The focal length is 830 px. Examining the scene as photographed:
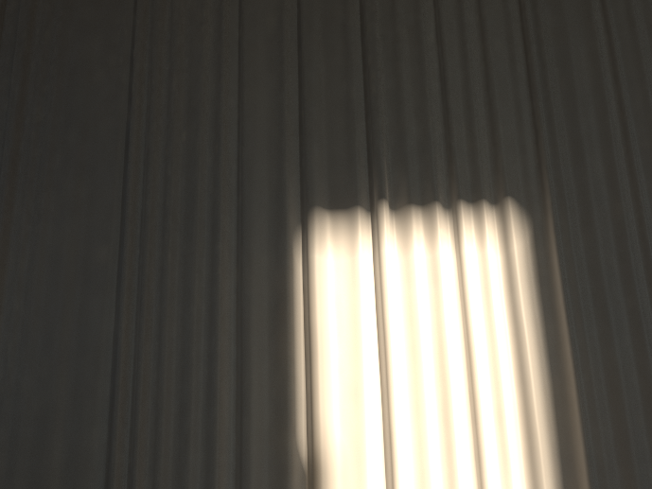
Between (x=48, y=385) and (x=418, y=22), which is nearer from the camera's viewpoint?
(x=48, y=385)

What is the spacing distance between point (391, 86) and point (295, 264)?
6.11 ft

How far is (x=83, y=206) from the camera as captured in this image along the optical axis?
718 centimetres

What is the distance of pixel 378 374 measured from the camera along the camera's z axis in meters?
6.49

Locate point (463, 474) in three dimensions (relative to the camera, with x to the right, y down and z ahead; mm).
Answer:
(1018, 1702, 6087)

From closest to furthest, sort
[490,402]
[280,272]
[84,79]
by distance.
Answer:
[490,402], [280,272], [84,79]

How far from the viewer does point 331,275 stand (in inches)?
268

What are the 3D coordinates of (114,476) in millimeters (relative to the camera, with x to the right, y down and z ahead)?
(-1611, 1766, 6124)

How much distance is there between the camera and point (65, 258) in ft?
22.8

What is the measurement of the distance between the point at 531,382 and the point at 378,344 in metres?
1.19

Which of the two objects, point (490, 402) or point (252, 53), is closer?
point (490, 402)

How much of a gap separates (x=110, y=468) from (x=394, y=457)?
219 cm

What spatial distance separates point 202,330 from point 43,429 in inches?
58.5

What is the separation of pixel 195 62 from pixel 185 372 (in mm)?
2917

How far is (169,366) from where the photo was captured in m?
6.53

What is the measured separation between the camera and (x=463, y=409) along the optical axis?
20.9ft

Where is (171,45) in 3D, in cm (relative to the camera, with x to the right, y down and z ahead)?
(-142, -181, 781)

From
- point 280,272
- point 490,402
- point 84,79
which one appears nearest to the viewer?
point 490,402

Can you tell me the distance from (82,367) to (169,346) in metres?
0.73

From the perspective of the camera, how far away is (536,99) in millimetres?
7333

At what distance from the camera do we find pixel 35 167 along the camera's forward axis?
737 cm

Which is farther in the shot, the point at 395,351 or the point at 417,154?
the point at 417,154

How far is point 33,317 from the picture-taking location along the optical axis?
6.75 m
